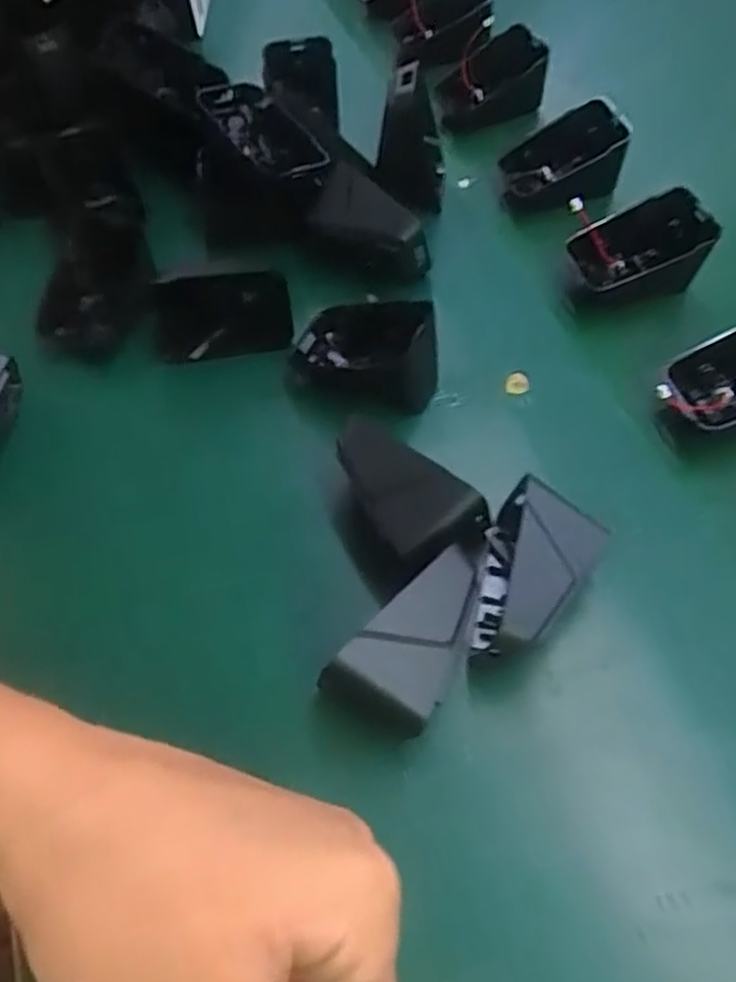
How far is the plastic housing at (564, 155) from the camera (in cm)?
43.6
